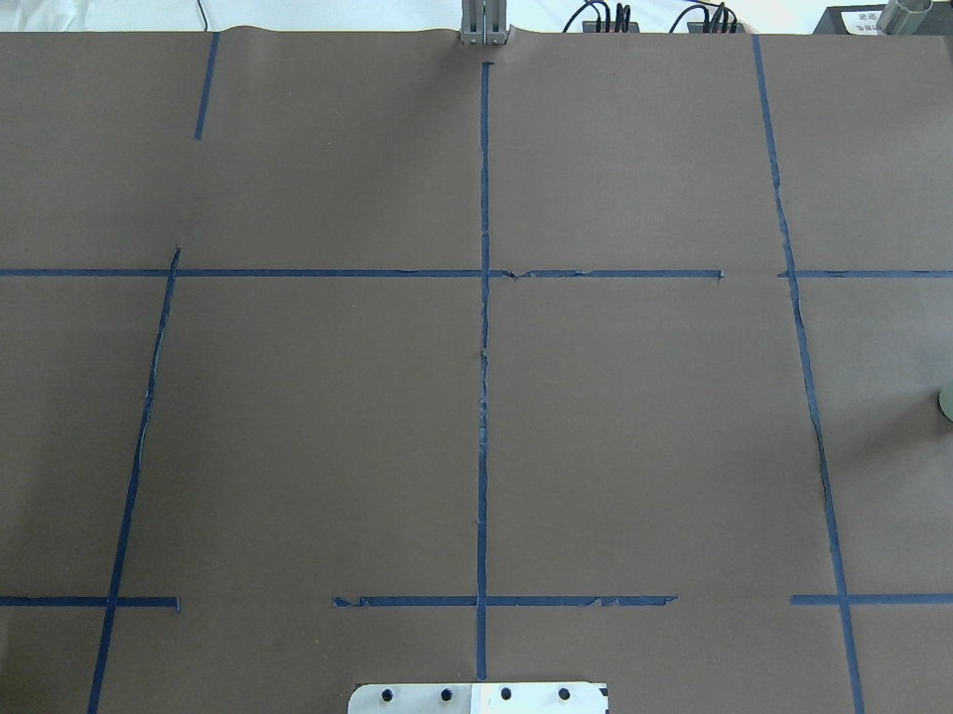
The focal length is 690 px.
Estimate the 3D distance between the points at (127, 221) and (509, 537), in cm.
65.3
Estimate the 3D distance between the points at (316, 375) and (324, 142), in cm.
34.7
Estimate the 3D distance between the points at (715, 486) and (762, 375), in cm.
15.6
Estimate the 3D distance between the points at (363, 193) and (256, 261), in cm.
16.8
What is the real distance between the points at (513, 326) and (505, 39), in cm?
45.8
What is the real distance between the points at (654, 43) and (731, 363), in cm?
51.0
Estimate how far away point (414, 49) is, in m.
1.030
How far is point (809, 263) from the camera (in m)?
0.904
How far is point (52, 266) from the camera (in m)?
0.894
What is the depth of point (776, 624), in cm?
75.2
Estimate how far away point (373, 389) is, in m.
0.842
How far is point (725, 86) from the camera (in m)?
1.011
